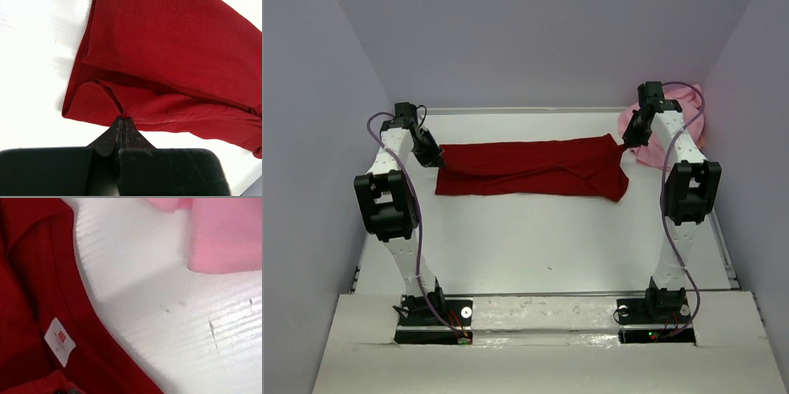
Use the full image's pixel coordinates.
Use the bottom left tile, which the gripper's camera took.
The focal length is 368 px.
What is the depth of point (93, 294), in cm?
23.6
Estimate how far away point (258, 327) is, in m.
0.230
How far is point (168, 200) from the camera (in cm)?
18.5
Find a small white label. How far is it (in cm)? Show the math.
Location: (58, 341)
Edges: (50, 348), (69, 336)
Size in the image = √((69 - 50)² + (348 - 336)²) = 22 px
Actual size ≈ 1.5 cm
Distance = focal length × actual size / size in the image = 368 × 1.5 / 22 = 25.1 cm
